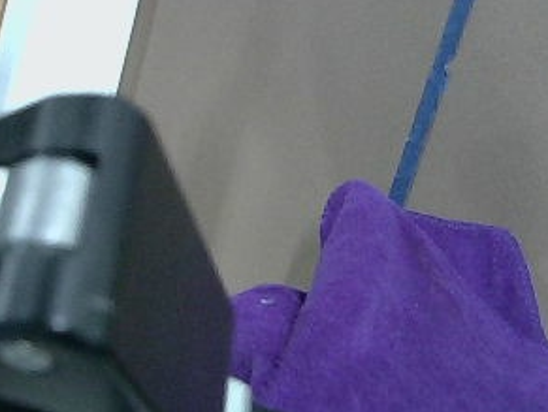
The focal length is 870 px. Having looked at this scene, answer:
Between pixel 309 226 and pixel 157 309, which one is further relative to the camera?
pixel 309 226

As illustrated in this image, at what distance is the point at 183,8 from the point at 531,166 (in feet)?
0.68

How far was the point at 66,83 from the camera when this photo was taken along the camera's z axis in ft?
1.67

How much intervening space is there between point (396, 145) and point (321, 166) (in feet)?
0.13

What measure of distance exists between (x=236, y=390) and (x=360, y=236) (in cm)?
16.5

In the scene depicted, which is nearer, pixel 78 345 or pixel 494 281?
pixel 78 345

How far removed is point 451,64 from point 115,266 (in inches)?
15.12

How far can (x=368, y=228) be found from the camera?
0.32m

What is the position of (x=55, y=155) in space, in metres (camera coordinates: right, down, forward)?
(-0.023, -0.005, 0.091)

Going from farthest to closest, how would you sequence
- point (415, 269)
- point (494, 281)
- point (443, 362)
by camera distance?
point (494, 281) > point (415, 269) > point (443, 362)

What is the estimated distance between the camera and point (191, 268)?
10.9 centimetres

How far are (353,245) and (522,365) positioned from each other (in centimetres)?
7.5

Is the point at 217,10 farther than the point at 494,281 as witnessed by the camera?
Yes

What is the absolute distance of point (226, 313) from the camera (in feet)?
0.41

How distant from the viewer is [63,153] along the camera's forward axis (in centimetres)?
9.1

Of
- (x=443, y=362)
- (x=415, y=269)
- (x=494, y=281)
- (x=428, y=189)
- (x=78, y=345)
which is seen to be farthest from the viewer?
(x=428, y=189)

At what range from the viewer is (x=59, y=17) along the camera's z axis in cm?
51.2

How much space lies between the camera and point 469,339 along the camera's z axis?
0.30 metres

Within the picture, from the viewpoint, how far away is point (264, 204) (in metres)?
0.48

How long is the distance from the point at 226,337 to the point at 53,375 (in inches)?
1.46

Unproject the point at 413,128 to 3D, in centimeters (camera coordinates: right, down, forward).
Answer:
(7.1, -4.0, 45.5)

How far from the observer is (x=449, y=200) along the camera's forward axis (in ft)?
1.48

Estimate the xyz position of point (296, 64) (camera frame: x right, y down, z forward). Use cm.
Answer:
(1.2, -7.7, 47.2)
